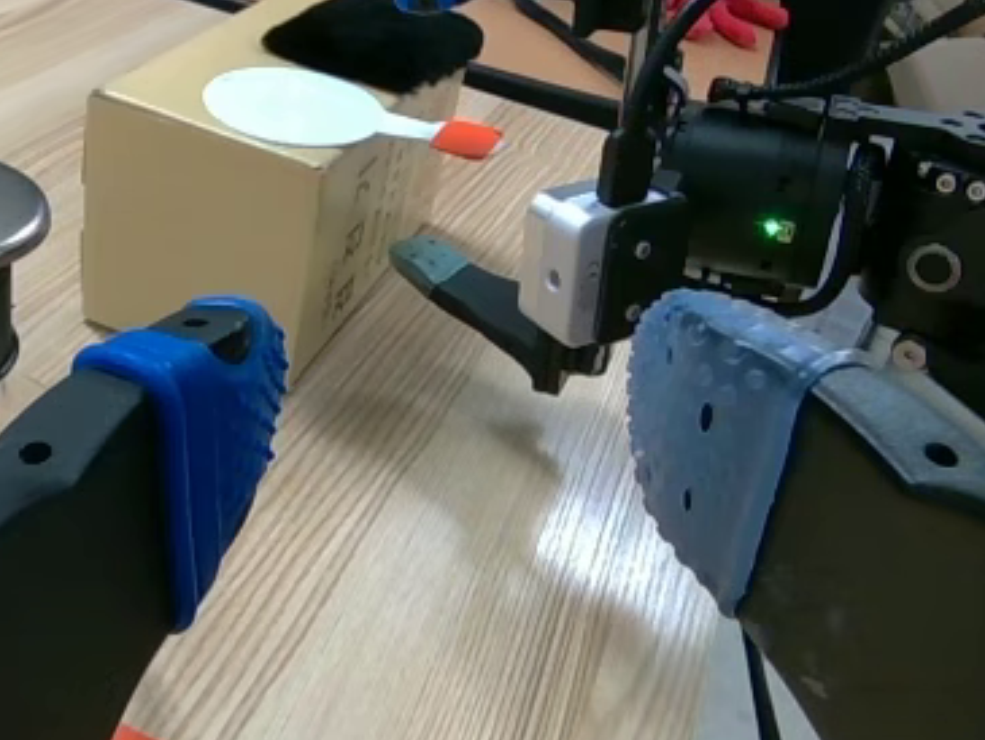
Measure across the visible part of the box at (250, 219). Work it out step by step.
Physical size ≈ 12.9 cm
Edge pixels: (141, 69), (333, 333)
Size in the image = √((333 − 141)² + (333 − 69)²) = 326 px
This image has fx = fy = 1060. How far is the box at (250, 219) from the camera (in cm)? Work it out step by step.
Depth = focal length × physical size ÷ size in the image = 1060 × 12.9 ÷ 326 = 41.9 cm
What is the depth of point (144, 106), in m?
0.382
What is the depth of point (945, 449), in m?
0.097
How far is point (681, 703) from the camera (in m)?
0.330
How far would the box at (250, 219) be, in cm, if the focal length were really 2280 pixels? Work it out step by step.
Depth = focal length × physical size ÷ size in the image = 2280 × 12.9 ÷ 326 = 90.2 cm
